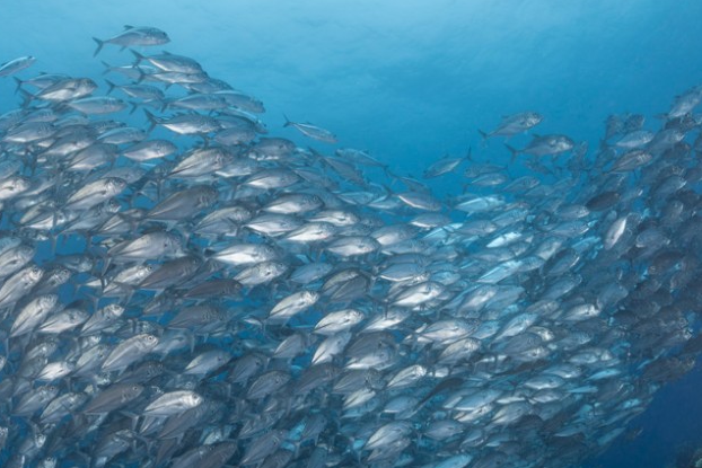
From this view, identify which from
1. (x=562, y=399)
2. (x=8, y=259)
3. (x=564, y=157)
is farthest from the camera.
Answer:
(x=564, y=157)

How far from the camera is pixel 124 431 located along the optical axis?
7420 mm

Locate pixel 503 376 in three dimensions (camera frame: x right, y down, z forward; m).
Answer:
(2.63, 2.47, 10.18)

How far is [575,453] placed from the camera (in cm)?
1176

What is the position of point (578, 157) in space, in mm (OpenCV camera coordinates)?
(4865, -1621, 13128)

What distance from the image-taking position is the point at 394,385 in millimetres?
8260

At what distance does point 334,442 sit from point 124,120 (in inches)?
871

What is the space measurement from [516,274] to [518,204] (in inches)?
52.9

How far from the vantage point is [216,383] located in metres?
8.78

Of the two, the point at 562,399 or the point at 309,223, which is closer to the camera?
the point at 309,223

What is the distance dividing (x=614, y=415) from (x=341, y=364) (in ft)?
24.1

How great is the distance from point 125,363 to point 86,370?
0.63m

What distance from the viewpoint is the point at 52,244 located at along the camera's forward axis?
22.9 ft

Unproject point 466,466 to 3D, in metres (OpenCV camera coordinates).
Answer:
(1.94, 3.92, 9.77)

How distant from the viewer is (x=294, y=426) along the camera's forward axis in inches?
347

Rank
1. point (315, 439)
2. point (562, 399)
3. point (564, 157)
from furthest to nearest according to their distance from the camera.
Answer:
point (564, 157), point (562, 399), point (315, 439)

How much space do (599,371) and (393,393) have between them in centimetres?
385

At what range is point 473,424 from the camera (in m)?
9.24

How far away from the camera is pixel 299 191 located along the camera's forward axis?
8609 mm

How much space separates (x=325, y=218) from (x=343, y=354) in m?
1.91

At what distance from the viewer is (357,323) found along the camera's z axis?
7.97m

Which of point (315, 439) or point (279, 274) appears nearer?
point (279, 274)
